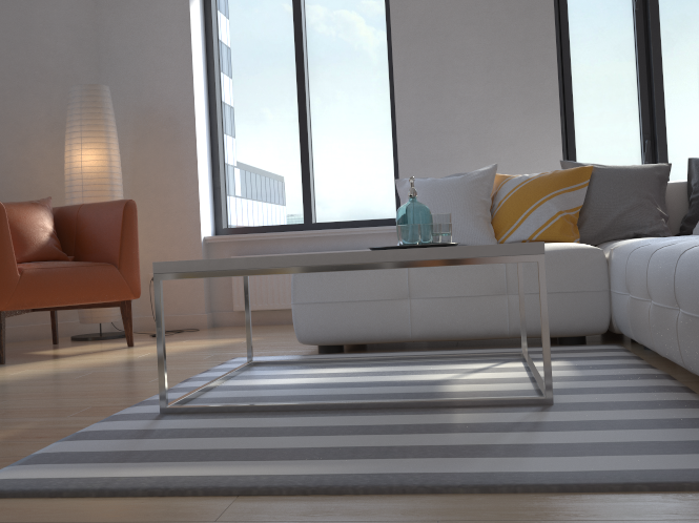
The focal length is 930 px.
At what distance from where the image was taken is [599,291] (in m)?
3.91

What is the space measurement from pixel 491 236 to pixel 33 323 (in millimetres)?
2987

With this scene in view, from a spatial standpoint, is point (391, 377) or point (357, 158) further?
point (357, 158)

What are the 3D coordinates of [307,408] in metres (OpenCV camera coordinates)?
(-0.12, 0.41, 2.59)

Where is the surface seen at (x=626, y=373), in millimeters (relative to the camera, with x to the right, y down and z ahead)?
(883, 356, 3022)

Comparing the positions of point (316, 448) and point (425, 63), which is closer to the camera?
point (316, 448)

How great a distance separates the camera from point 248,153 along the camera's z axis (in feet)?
21.1

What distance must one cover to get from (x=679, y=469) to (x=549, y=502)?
30 cm

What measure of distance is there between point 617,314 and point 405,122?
2.47 metres

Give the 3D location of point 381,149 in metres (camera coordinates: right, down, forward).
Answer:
(0.21, -0.76, 6.33)

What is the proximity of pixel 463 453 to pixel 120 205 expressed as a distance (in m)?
3.38

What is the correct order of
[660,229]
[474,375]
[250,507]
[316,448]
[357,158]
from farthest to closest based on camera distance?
1. [357,158]
2. [660,229]
3. [474,375]
4. [316,448]
5. [250,507]

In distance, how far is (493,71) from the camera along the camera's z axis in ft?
18.9

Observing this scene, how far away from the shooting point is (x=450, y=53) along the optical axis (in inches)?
228

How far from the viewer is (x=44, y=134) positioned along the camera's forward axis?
19.2 ft

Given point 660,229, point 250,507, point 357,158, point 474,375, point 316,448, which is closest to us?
point 250,507

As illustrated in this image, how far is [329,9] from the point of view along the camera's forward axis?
20.9ft

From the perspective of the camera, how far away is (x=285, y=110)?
6.41 metres

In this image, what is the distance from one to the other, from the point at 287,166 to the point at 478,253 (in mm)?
4015

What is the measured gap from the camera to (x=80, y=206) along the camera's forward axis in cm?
517

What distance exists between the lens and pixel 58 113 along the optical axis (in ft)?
19.4

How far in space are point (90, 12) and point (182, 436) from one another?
4.51 metres

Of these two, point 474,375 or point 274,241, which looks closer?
point 474,375
